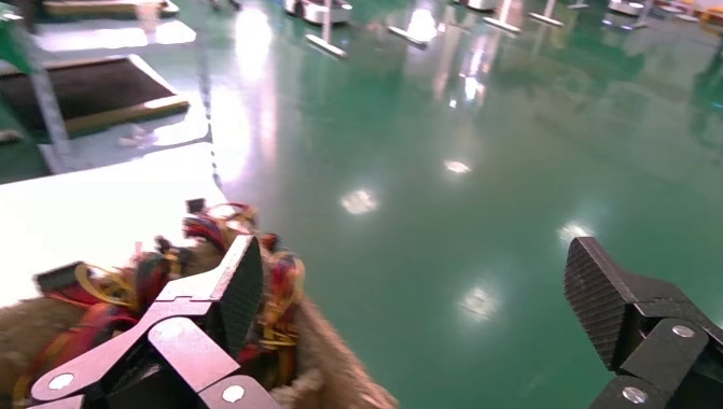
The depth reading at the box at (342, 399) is 0.39m.
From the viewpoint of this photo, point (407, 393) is 1.36m away.
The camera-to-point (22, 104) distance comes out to 1.57m.
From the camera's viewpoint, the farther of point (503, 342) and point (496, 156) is point (496, 156).
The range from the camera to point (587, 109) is 3.24m.
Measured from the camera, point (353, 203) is 2.07m away.
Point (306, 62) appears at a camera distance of 3.32m.
